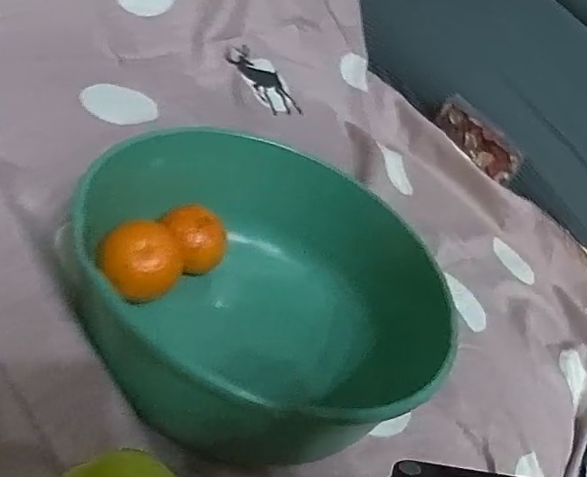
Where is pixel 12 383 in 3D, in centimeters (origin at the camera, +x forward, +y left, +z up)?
(22.0, 12.5, -6.3)

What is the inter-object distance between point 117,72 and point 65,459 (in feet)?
1.31

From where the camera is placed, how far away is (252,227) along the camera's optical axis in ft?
1.24

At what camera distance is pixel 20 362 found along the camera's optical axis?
0.741 feet

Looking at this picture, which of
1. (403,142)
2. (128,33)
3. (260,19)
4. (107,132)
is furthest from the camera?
(403,142)

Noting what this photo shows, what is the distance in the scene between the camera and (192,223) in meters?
0.33

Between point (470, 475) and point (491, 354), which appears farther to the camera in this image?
point (491, 354)

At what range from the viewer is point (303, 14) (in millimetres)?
661

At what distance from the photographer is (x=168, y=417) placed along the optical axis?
0.726ft

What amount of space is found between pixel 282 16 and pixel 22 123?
36.5 centimetres

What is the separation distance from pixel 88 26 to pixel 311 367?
1.354 feet

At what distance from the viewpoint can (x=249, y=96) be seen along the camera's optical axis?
22.48 inches

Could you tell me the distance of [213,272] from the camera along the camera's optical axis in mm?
352

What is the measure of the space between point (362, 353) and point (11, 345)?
0.689 feet

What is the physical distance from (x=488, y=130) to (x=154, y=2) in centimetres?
43.5

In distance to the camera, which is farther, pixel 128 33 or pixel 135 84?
pixel 128 33

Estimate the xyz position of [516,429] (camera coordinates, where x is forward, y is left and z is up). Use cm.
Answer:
(39.1, -18.0, -13.3)

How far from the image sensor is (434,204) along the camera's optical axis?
2.096 ft

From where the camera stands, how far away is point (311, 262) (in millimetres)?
380

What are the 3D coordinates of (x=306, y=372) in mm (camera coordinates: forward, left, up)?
(326, -9, -79)

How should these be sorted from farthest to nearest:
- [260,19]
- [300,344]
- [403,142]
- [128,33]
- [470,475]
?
[403,142] > [260,19] > [128,33] > [300,344] > [470,475]

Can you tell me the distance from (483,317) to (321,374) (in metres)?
0.23

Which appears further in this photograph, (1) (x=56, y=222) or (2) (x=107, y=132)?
(2) (x=107, y=132)
